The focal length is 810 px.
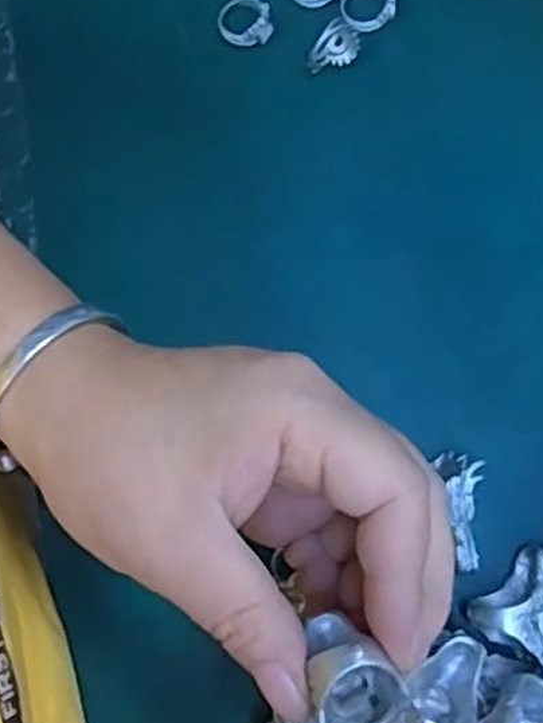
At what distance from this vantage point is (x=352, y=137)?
31.6cm

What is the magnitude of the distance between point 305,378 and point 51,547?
0.478 feet

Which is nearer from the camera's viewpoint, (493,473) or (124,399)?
(124,399)

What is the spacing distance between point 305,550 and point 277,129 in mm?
171

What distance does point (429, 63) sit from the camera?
1.048ft

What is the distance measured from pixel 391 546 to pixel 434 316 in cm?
12.7

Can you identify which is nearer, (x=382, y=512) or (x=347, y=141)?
(x=382, y=512)

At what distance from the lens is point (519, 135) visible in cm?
31.3

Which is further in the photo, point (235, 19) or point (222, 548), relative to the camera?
point (235, 19)

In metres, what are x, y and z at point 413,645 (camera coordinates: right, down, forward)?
(0.034, 0.067, 0.193)

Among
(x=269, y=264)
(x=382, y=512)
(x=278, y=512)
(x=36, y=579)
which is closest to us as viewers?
(x=382, y=512)

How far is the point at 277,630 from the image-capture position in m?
0.20

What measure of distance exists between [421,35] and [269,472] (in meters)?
0.21

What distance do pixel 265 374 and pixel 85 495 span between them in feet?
0.17

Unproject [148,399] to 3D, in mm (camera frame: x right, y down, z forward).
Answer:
(-30, 9, 199)

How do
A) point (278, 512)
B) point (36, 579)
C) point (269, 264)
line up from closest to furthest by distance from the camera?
point (278, 512) < point (36, 579) < point (269, 264)

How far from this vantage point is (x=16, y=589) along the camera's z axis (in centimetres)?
25.6

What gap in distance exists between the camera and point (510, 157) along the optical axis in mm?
312

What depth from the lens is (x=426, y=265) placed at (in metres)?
0.30

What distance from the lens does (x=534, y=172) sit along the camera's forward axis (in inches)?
12.22

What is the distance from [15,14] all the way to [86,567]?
0.735 ft

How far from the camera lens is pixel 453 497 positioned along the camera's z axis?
0.27 meters

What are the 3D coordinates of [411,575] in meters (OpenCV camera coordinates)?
(0.033, 0.051, 0.193)
